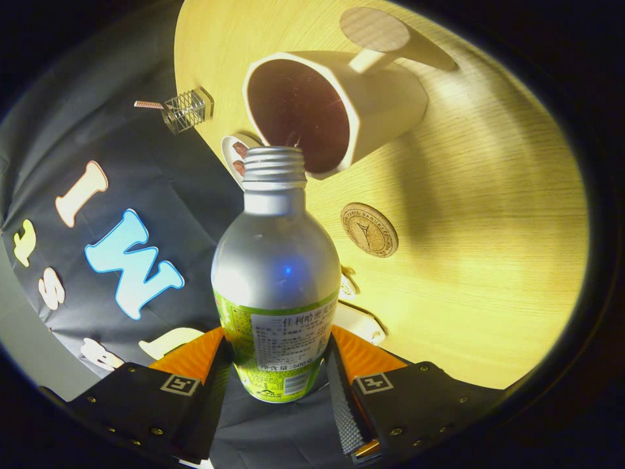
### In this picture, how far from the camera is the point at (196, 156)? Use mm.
~616 mm

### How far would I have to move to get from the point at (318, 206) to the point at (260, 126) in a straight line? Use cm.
~24.9 cm

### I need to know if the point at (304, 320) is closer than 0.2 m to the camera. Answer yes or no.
yes

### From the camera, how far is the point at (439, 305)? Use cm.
~28.1 cm

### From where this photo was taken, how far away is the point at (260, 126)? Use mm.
~134 mm

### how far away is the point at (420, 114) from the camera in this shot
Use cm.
~12.8 cm

